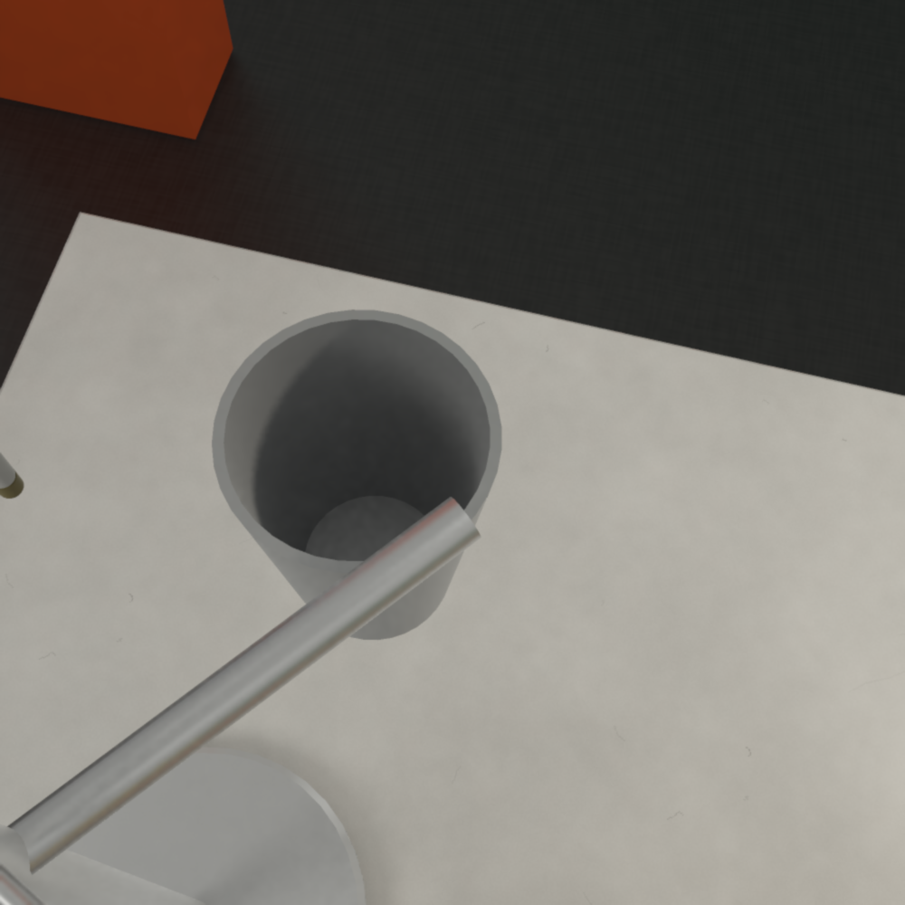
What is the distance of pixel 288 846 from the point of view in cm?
50.4

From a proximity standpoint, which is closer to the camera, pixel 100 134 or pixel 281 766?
pixel 281 766

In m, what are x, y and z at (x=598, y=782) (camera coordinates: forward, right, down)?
(0.531, 0.064, 0.144)

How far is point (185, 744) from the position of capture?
0.272 m

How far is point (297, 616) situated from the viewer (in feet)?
0.914

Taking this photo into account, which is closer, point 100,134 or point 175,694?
point 175,694

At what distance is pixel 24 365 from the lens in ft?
1.994

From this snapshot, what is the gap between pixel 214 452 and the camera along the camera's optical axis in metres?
0.303

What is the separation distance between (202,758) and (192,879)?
0.049 meters

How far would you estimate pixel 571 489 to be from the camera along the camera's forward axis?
1.924 ft

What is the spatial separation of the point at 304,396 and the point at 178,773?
242 millimetres

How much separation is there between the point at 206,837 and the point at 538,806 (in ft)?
0.463

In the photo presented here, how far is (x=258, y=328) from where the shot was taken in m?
0.619

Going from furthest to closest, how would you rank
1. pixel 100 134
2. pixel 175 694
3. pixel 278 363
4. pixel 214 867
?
pixel 100 134 → pixel 175 694 → pixel 214 867 → pixel 278 363

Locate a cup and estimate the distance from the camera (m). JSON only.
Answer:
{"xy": [355, 448], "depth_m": 0.376}

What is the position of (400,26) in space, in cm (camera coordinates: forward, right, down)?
(152.8, -6.5, -53.5)

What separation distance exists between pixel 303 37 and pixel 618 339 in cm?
104.5

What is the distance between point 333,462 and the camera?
0.379 metres
